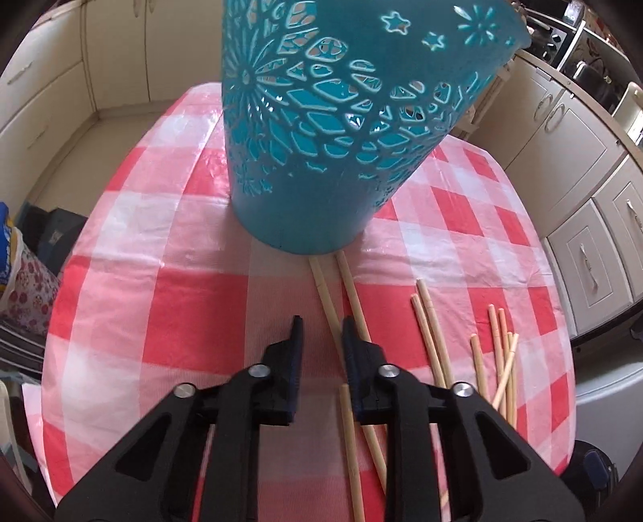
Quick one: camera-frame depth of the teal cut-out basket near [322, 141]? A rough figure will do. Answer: 76 mm
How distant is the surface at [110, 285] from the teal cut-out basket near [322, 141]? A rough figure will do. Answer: 139 mm
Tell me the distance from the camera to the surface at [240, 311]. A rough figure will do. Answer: 126 mm
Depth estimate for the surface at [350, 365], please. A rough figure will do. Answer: 90 mm
